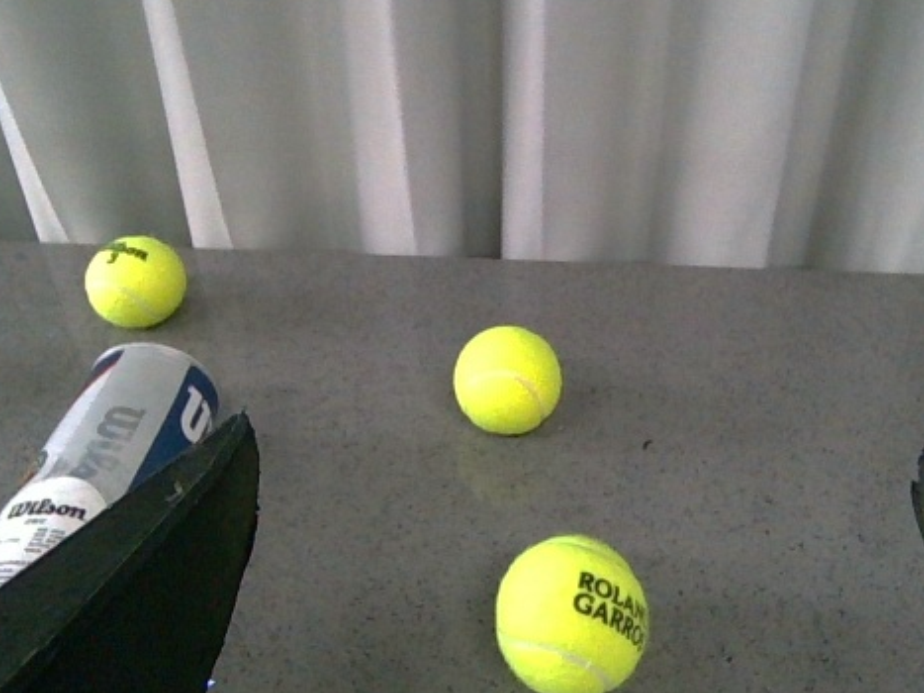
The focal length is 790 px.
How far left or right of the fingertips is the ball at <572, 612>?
right: 1.9 centimeters

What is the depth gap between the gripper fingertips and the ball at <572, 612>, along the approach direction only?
13.9 centimeters

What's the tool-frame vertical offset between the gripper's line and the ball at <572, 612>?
down: 22.4 centimeters

